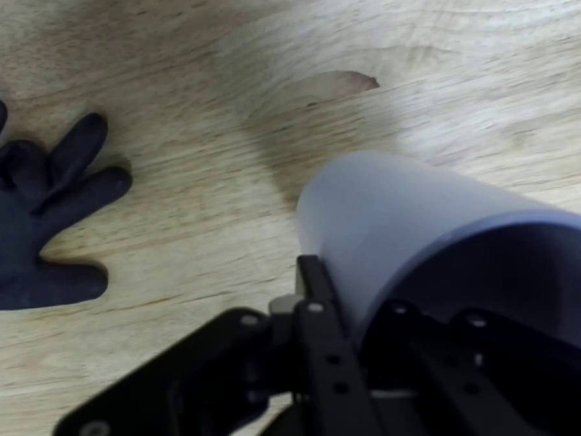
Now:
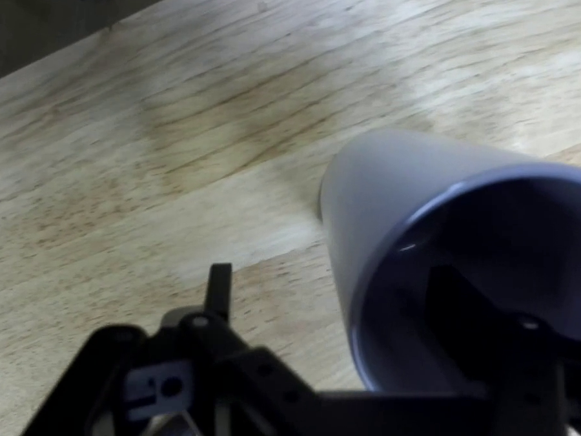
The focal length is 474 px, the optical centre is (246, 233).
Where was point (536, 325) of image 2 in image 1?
on the gripper
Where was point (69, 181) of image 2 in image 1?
out of view
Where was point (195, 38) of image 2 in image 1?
out of view
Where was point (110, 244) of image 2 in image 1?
out of view
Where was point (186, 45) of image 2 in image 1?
out of view
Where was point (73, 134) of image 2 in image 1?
out of view
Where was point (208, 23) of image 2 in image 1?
out of view
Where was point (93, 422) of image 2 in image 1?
on the gripper
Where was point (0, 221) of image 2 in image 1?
out of view
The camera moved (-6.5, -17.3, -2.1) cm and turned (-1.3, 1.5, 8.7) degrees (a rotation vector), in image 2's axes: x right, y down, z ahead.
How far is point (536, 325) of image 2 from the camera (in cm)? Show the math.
In image 1: it moves with the camera, so can't triangulate
Depth by eye ≈ 11.9 cm
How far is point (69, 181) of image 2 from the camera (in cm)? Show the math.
In image 1: out of view, so can't triangulate
Depth by eye ≈ 24.8 cm
